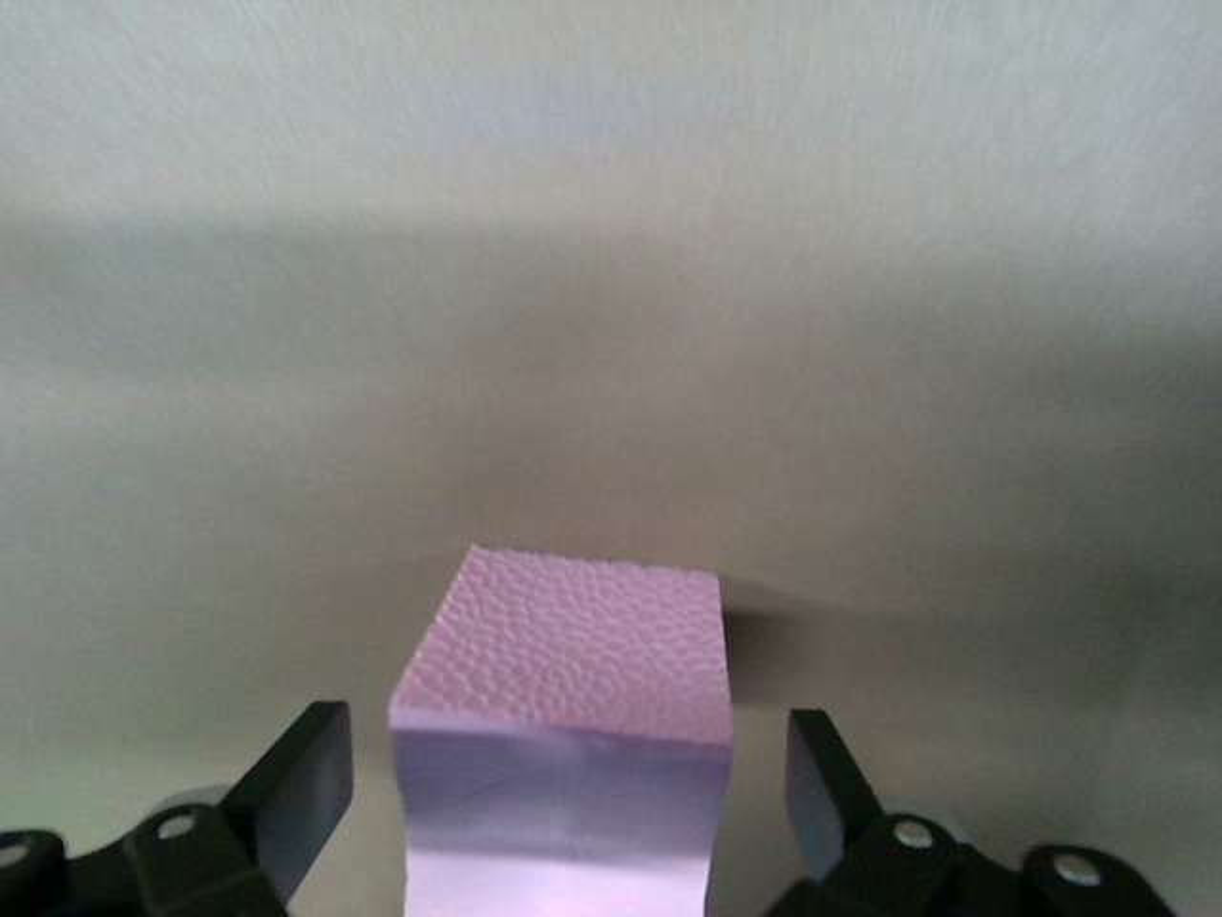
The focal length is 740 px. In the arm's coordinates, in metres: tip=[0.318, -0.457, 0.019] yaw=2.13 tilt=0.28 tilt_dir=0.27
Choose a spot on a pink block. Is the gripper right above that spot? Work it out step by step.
Pink block: pixel (568, 698)
Spot straight below the gripper: (570, 746)
Offset right in the image ≈ 0.005 m
Offset up in the image ≈ 0.032 m
Image right, in the arm's axes = (cos(yaw), sin(yaw)) = (cos(2.13), sin(2.13)) = (-0.531, 0.848)
Image up, in the arm's axes = (-sin(yaw), cos(yaw)) = (-0.848, -0.531)
Move = offset right × image right + offset up × image up = 0.005 × (-0.531, 0.848) + 0.032 × (-0.848, -0.531) = (-0.030, -0.013) m
Target = tip + move = (0.318, -0.457) + (-0.030, -0.013) = (0.288, -0.470) m
Length of the move = √((-0.030)² + (-0.013)²) = 0.033 m
Lined up (within 0.02 m)? 0.033 ≥ 0.02, so no
